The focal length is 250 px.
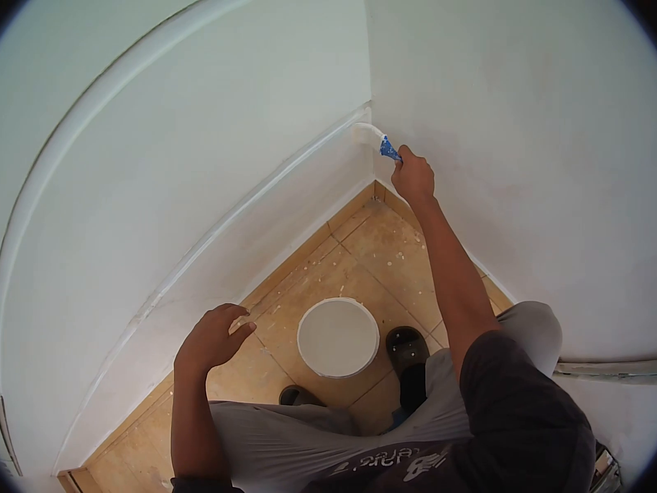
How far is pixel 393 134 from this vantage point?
49.2cm

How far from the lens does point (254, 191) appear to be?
18.58 inches

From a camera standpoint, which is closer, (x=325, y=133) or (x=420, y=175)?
(x=420, y=175)

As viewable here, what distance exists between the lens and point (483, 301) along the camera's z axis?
33.0 centimetres

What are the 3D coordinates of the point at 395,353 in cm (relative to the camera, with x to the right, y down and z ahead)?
(18.7, 29.7, 64.4)

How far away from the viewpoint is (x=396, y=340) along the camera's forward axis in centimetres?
66.1

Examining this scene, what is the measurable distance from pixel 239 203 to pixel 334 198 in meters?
0.286

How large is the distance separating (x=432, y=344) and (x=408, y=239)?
338mm

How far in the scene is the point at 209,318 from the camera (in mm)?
334

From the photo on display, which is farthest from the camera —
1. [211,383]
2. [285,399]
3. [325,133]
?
[211,383]

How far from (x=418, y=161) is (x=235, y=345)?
0.441 metres

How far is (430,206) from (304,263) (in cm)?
48.0

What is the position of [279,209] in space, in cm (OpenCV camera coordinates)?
(-11.1, -8.4, 56.2)

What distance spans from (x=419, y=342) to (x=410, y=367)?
0.254 ft

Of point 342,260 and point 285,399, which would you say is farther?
point 342,260

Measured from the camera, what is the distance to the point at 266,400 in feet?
2.189

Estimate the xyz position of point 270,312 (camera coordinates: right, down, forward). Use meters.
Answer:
(-0.184, 0.210, 0.775)

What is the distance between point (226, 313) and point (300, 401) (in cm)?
45.7

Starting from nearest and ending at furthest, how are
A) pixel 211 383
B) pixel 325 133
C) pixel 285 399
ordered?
pixel 325 133 < pixel 285 399 < pixel 211 383

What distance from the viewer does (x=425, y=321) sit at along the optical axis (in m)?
0.695

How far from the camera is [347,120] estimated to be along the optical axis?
50.5 centimetres

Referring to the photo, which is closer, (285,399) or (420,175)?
(420,175)

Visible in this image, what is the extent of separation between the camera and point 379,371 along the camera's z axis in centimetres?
65.6
